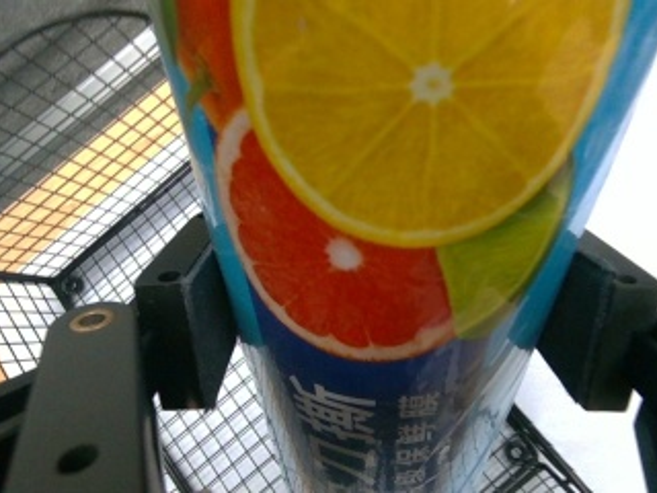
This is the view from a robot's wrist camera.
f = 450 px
Prompt: From the camera's viewpoint, is the spot at pixel x=181, y=471 closer in than the spot at pixel x=163, y=111?
A. No
B. Yes
Response: B

Prompt: What's the depth of the spot at pixel x=9, y=302 in this frame?
A. 33.6 centimeters
B. 21.6 centimeters
Response: A

Prompt: Please report the distance between the lens and the spot at pixel x=614, y=165.
A. 120.6 centimeters
B. 30.0 centimeters
C. 60.2 centimeters
D. 241.6 centimeters
Response: B

Prompt: What's the camera depth reading for the spot at pixel x=633, y=142?
A. 83.8 centimeters
B. 30.1 centimeters
C. 42.3 centimeters
D. 59.5 centimeters
Response: B

Prompt: From where this photo was taken, how far away is the spot at pixel x=616, y=218?
A. 124.8 centimeters
B. 77.1 centimeters
C. 29.5 centimeters
D. 47.7 centimeters
Response: C

Prompt: I'd like the distance from the camera to the spot at pixel x=577, y=461.
A. 41.2 centimeters
B. 27.7 centimeters
Response: B

